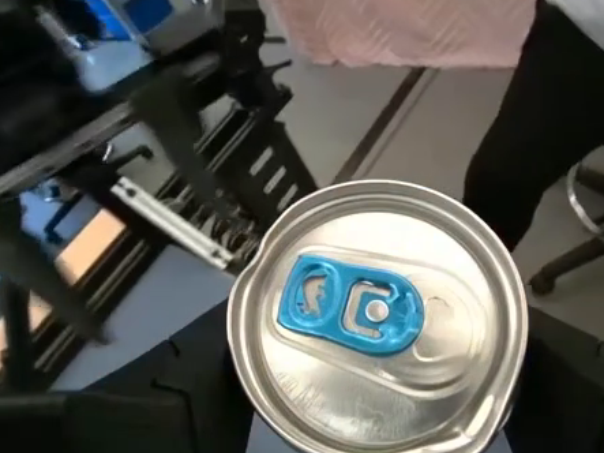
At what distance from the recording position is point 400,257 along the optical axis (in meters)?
0.091

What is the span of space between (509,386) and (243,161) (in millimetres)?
580

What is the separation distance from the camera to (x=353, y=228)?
9.6 centimetres

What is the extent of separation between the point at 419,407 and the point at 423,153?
5.635ft

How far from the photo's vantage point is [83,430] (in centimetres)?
3.9

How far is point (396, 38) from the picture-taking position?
6.698 feet

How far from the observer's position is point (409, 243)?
0.092 metres

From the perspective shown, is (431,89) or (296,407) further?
(431,89)

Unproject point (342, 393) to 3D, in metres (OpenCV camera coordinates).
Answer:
(0.008, 0.031, 0.082)

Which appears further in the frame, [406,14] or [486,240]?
[406,14]

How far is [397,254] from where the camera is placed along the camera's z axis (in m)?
0.092

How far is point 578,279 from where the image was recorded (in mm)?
1150

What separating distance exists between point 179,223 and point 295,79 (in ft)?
6.882

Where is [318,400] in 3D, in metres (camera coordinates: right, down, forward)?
(0.003, 0.032, 0.082)

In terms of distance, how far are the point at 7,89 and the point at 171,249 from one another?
0.386 metres

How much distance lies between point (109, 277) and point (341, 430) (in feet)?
1.762

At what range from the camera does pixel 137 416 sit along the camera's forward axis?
4.7 cm

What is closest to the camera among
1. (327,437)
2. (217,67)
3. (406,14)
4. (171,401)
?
(171,401)

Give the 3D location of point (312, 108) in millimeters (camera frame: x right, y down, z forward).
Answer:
(57, -585, 2199)

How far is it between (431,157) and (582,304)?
0.774m

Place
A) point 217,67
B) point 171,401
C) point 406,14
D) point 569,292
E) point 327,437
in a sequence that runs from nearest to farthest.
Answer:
point 171,401, point 327,437, point 217,67, point 569,292, point 406,14

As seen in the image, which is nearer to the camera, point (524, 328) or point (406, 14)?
point (524, 328)

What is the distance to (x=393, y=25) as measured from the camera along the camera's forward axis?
6.539 feet
